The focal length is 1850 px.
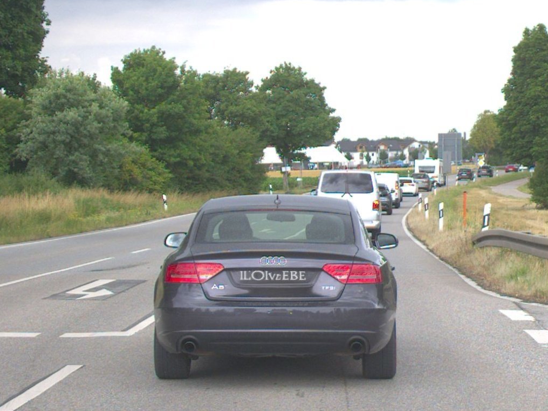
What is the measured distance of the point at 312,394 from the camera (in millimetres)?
13208

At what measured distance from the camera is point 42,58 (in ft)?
171

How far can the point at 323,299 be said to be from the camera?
41.9 ft

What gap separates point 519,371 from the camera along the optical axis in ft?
47.6

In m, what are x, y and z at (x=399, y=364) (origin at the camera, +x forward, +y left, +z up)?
(13.40, -0.91, -1.14)

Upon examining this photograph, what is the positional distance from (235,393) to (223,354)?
41 centimetres

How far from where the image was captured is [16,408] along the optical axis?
12.2m

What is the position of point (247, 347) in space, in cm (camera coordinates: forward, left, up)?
(1275, 18, -97)

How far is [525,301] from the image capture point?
23329mm

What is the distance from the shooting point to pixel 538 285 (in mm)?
24510

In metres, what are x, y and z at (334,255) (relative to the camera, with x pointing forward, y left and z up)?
(12.83, -0.42, -0.35)

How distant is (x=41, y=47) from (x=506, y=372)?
128 feet

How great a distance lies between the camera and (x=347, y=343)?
1279cm

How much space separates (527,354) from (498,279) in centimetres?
1190

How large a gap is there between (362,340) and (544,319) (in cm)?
770

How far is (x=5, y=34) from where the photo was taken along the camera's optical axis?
51585 mm

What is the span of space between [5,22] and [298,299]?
1563 inches
